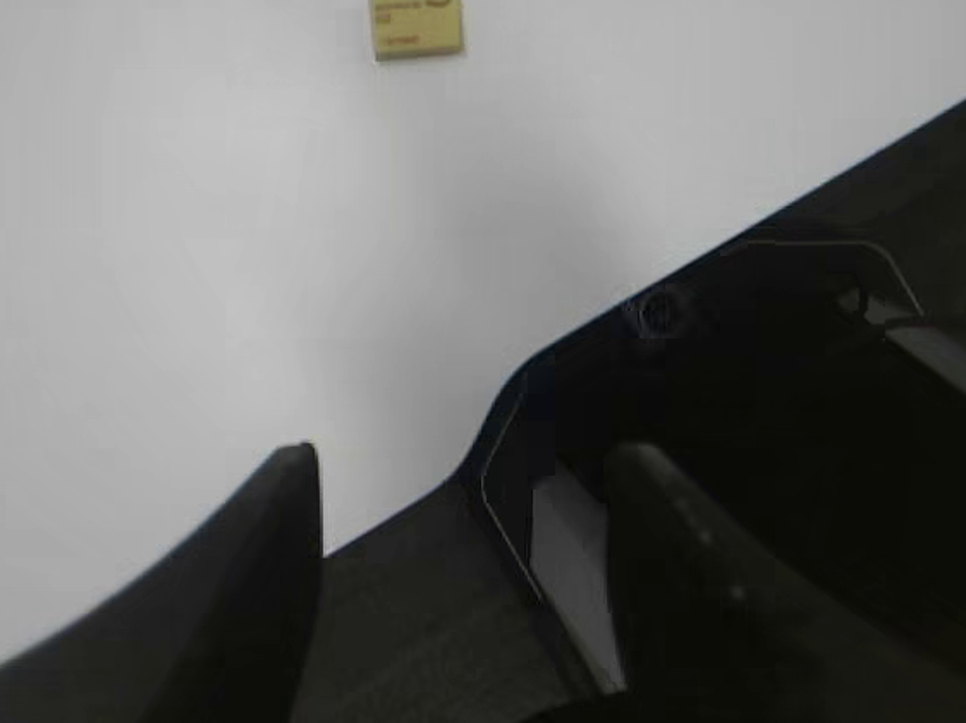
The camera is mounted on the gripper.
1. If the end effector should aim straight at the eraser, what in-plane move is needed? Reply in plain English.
0.01 m left and 0.05 m up, then it's aligned.
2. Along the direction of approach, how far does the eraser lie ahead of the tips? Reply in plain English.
I'd say 0.21 m.
